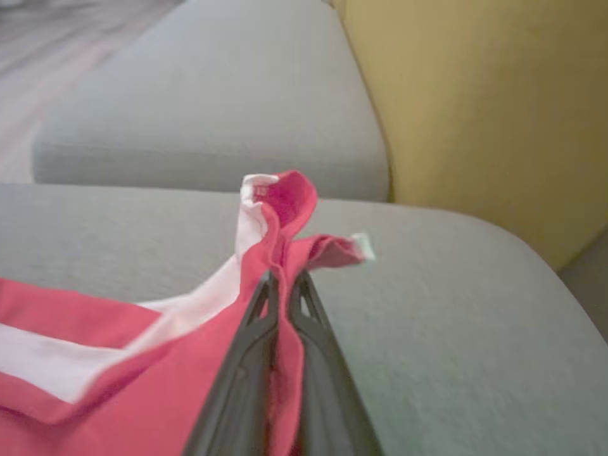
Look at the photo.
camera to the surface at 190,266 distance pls 24.3 cm
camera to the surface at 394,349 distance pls 21.3 cm
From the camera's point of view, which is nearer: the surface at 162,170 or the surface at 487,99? the surface at 487,99
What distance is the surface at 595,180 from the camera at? 40.1 cm
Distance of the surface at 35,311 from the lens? 15.8 cm
